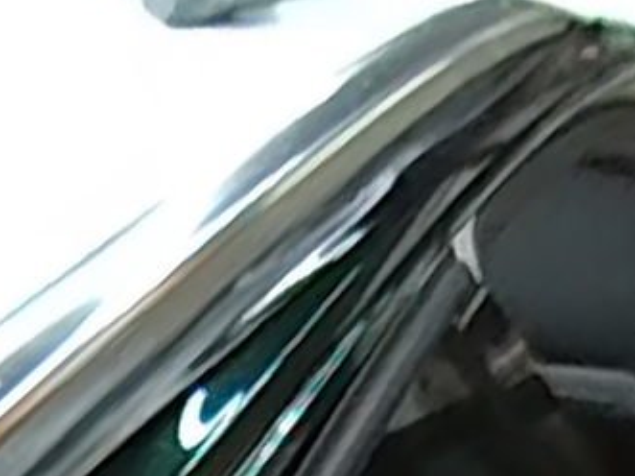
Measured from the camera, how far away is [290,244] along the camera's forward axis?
0.70 meters

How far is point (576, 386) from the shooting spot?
1.77 metres

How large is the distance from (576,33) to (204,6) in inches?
11.62

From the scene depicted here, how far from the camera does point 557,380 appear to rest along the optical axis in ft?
5.86

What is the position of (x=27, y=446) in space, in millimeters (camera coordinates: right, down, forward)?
(-97, 70, 504)

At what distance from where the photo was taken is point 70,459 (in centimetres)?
52.5

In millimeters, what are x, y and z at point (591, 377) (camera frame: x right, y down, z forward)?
(304, 154, 1757)

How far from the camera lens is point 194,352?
0.58 meters

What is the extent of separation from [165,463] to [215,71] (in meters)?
0.84

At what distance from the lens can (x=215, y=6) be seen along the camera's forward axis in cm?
95.3

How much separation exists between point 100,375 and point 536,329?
4.708ft

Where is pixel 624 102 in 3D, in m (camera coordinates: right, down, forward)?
(0.271, -0.121, 1.383)

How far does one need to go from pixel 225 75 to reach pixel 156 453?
0.80 meters

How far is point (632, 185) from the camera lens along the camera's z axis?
195.7 centimetres

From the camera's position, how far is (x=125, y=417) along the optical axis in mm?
553

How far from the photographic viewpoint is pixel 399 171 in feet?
2.57
